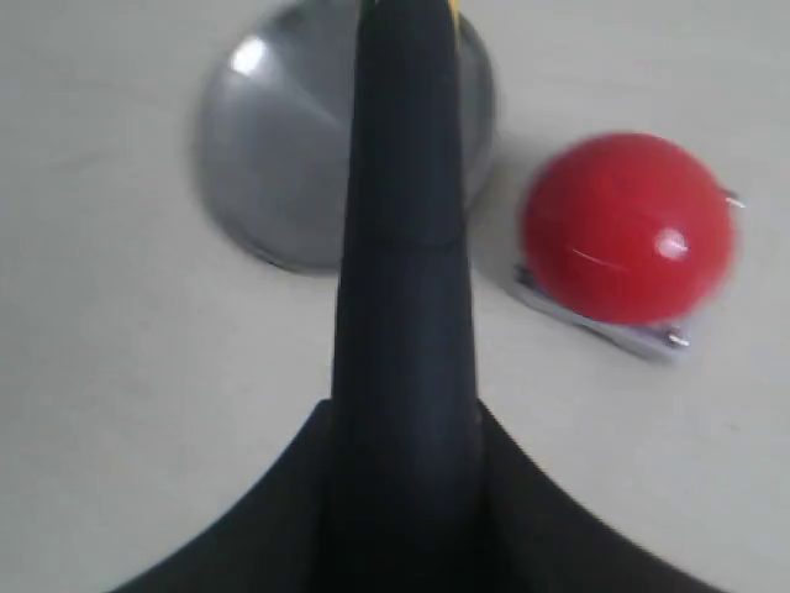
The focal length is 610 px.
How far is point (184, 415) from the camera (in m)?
0.381
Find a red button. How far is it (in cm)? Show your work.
Position in the image: (625, 224)
Endpoints: (527, 191), (723, 279)
Apparent span = √((723 - 527)² + (279 - 191)²) = 215 px
True span ≈ 9.1 cm
Distance from the camera = focal length · true span / apparent span = 610 · 9.1 / 215 = 25.8 cm
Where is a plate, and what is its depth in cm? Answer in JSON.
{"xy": [277, 159], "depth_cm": 41.0}
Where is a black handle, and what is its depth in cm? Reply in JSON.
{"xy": [403, 247], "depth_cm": 9.1}
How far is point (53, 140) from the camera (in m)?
0.495
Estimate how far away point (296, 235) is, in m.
0.385
